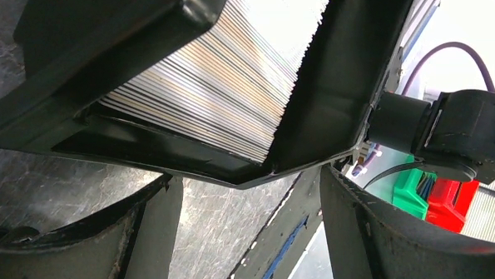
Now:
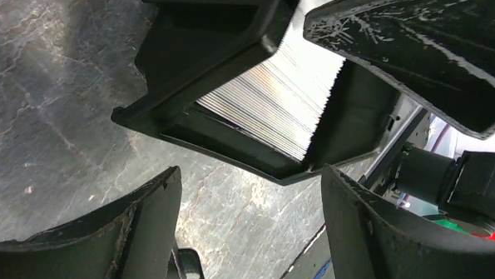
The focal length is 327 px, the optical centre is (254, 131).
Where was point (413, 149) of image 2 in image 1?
[384, 95]
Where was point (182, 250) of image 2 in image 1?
hidden
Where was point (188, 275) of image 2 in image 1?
out of view
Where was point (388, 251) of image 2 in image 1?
on the gripper
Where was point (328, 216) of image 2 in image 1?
on the gripper
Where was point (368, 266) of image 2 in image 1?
on the gripper
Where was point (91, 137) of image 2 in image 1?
out of view
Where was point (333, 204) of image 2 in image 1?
on the gripper
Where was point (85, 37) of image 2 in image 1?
out of view
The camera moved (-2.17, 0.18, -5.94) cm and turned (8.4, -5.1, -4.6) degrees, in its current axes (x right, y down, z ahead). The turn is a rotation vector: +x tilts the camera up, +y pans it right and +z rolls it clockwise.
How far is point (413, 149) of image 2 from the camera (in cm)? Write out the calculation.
Same point in image 1: (384, 95)
Lens distortion: small
Without the rotation = (384, 95) rotated by (-8.4, 5.1, 4.6) degrees = (419, 155)
Disparity in x = 419 - 413 = 6 px, too small to triangulate
Depth by eye ≈ 42.4 cm
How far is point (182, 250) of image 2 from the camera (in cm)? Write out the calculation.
Same point in image 1: hidden, so can't triangulate
Depth by eye ≈ 19.3 cm
